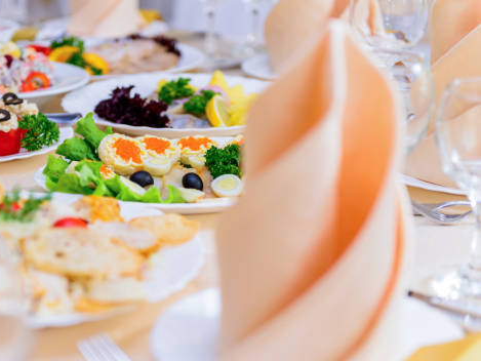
Query: Between the plate of appetizer at column 147, row 169 and the white plate at column 146, row 89, which is nearer the lens?
Result: the plate of appetizer
